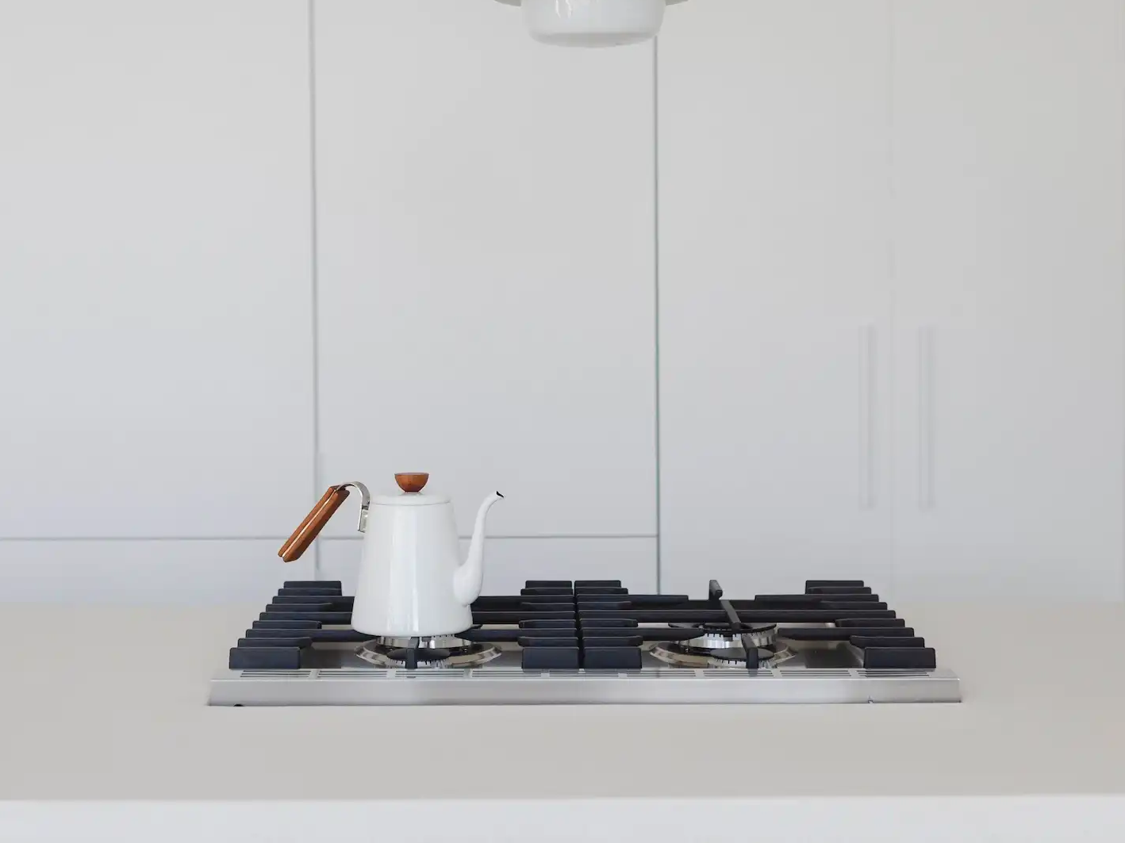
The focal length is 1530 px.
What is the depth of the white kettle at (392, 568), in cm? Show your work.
Edges: (280, 553), (484, 553)
Actual span ≈ 21.8 cm
Span in pixels = 484 - 280 = 204 px
Depth = focal length × actual span / span in pixels = 1530 × 21.8 / 204 = 163.5 cm
